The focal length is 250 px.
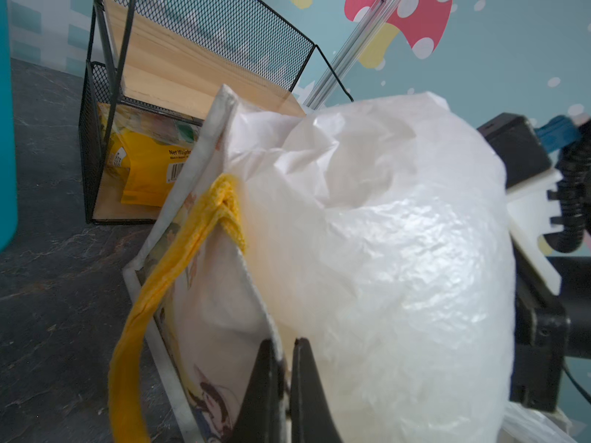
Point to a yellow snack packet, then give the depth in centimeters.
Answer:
[148, 169], 24.7 centimeters

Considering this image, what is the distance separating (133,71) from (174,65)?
0.195 ft

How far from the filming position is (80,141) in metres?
0.32

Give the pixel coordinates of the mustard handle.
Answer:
(163, 276)

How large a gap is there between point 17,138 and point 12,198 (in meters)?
0.20

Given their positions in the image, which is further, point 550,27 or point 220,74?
point 550,27

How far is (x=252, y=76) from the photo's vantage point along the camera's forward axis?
37.7cm

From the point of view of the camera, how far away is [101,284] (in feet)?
0.82

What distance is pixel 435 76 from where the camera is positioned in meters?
0.56

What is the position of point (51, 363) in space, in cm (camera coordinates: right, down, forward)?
(-20.3, 11.0, 20.0)

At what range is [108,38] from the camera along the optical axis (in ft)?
0.72

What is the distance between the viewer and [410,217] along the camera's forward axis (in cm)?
9.7

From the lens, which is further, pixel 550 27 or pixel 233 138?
pixel 550 27

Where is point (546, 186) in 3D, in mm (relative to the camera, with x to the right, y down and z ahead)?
(127, -17, 132)

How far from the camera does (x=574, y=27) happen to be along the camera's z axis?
424 mm

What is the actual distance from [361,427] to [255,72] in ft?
1.42

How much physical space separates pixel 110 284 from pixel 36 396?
9.5cm

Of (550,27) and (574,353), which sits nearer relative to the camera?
(574,353)

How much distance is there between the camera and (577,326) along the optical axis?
0.14 metres
